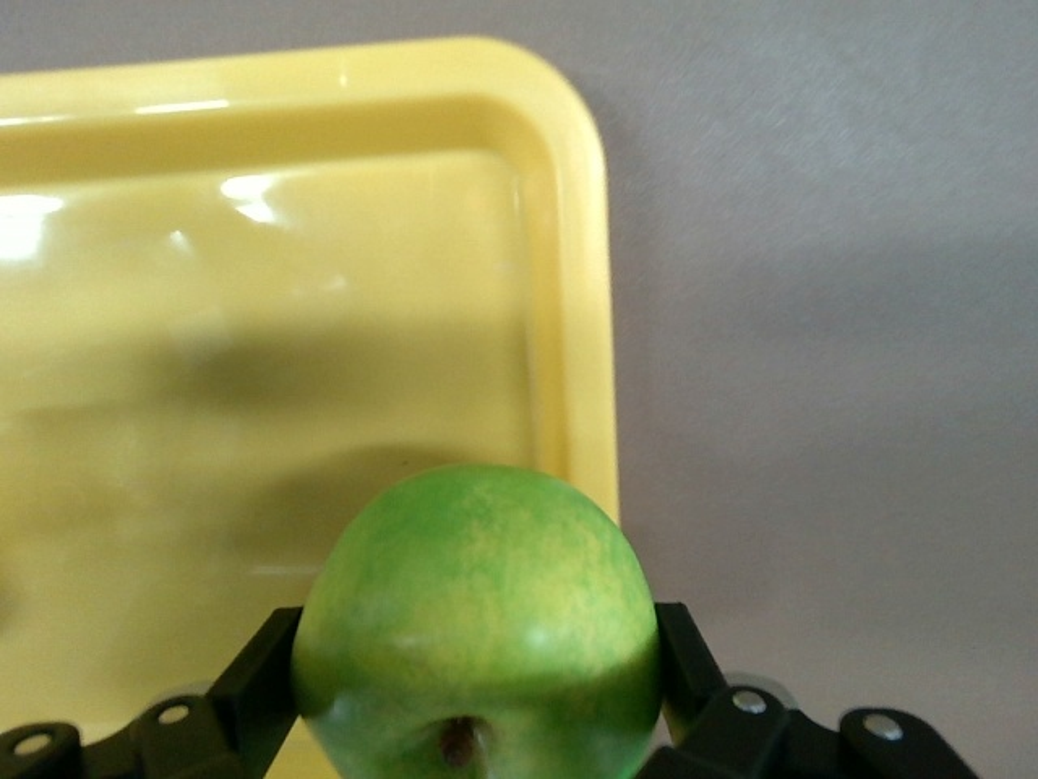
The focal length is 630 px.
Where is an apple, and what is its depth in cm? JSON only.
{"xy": [479, 625], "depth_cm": 11.2}
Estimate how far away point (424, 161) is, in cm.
18.9
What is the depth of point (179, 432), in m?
0.213
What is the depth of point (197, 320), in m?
0.204
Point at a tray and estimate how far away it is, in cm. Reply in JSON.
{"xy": [576, 244], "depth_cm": 16.8}
